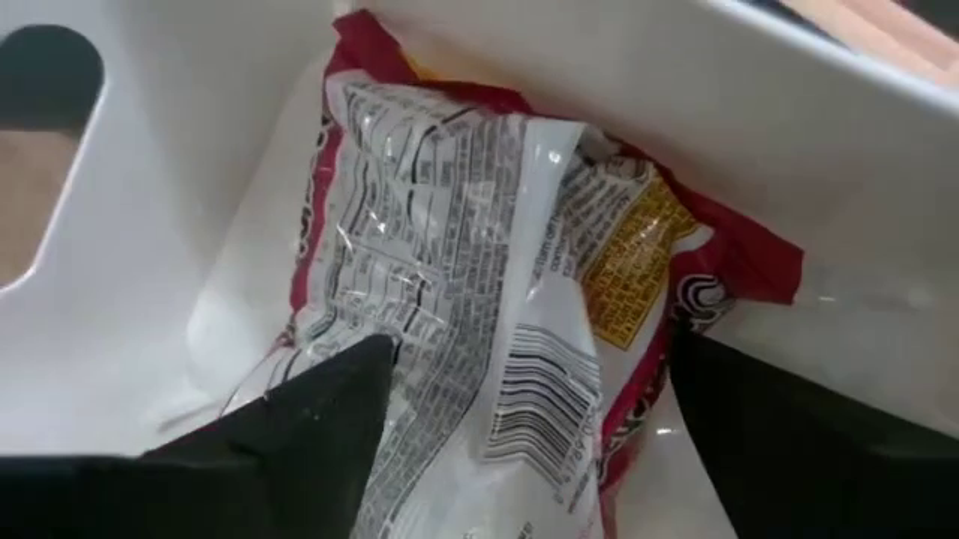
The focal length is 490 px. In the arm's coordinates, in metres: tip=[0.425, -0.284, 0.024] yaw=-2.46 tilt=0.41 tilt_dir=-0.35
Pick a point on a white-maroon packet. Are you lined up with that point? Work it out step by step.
White-maroon packet: pixel (480, 270)
Spot straight below the gripper: (535, 352)
Gap right in the image ≈ -0.008 m
Gap up in the image ≈ 0.019 m
Image right, in the arm's axes = (cos(yaw), sin(yaw)) = (cos(-2.46), sin(-2.46)) = (-0.777, -0.630)
Image up, in the arm's axes = (-sin(yaw), cos(yaw)) = (0.630, -0.777)
Move = gap right * image right + gap up * image up = -0.008 * (-0.777, -0.630) + 0.019 * (0.630, -0.777) = (0.018, -0.010) m
Target = tip + move = (0.425, -0.284) + (0.018, -0.010) = (0.443, -0.294) m
Distance to move = sqrt(0.018^2 + (-0.010)^2) = 0.021 m
Lined up (within 0.02 m)? 0.021 >= 0.02, so no
